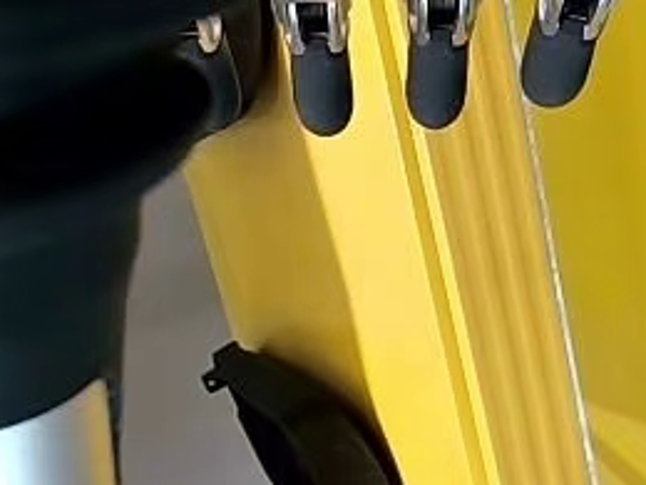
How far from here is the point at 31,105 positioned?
0.055m

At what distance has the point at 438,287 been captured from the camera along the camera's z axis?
9.68 inches

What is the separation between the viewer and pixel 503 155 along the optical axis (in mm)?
237

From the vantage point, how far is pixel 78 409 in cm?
7.1

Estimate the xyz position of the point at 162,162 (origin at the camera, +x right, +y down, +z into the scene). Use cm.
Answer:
(-1.2, -0.6, 6.3)

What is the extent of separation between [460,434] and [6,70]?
229 mm

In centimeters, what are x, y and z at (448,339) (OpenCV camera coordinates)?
(4.1, 3.2, 25.0)

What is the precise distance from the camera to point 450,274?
23.8cm

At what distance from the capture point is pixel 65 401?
0.070 metres

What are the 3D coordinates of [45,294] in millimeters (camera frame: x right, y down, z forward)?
(-21, 4, 62)

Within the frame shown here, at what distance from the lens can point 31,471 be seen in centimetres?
7.1

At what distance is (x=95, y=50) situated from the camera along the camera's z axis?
0.181 ft

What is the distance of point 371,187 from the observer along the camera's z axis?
0.868 feet

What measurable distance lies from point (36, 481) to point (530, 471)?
21.4cm
